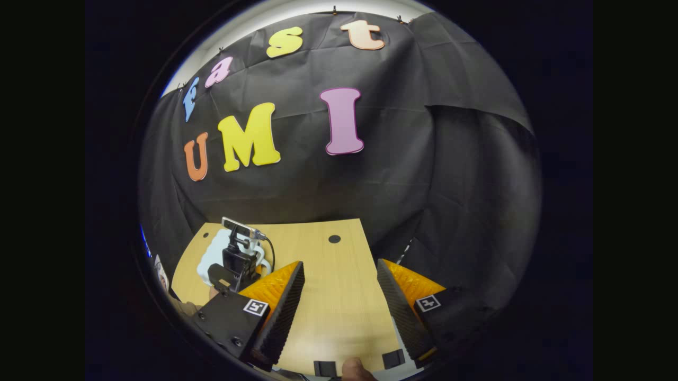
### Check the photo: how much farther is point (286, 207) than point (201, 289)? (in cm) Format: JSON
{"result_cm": 39.4}

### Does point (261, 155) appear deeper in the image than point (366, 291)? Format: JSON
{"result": true}

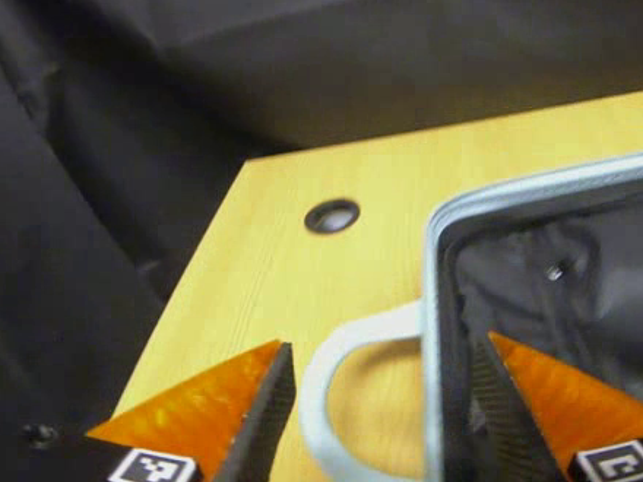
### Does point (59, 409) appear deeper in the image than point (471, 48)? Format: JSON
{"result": true}

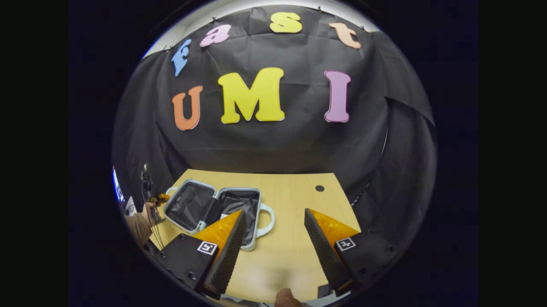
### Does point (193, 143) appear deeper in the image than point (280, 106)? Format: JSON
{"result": true}

